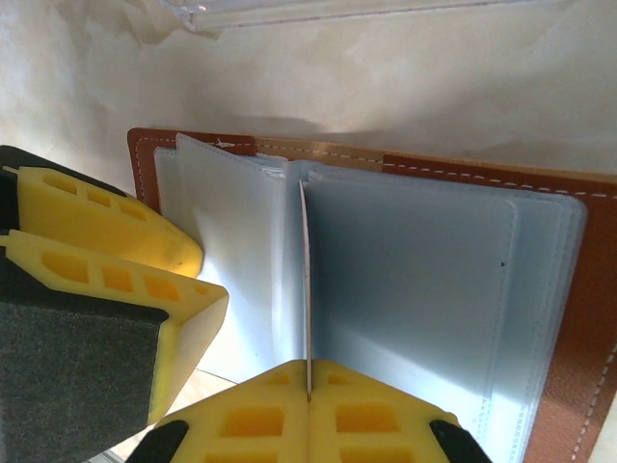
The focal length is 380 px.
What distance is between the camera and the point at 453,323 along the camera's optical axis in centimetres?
10.2

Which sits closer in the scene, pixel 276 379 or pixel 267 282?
pixel 276 379

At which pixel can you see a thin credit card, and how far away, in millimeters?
(306, 280), 113 millimeters

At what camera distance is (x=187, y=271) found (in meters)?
0.143

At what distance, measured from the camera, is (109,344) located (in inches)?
3.12

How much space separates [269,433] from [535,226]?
0.073 m

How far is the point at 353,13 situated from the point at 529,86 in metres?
0.045

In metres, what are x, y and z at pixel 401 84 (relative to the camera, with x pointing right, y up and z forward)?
(0.023, 0.038, 0.094)

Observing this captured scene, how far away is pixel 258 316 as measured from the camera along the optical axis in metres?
0.136

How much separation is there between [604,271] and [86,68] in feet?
0.597

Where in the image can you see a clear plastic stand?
(318, 11)

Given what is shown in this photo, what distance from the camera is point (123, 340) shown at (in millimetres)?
81

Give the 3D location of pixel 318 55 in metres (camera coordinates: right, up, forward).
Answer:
(0.003, 0.048, 0.101)

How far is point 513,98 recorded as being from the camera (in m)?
0.083

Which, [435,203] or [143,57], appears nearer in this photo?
[435,203]

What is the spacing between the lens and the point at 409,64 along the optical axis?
9.1cm

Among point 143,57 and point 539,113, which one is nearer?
point 539,113

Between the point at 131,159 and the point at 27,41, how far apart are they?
7.5 centimetres

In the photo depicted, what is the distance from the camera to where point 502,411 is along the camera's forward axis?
0.106 meters
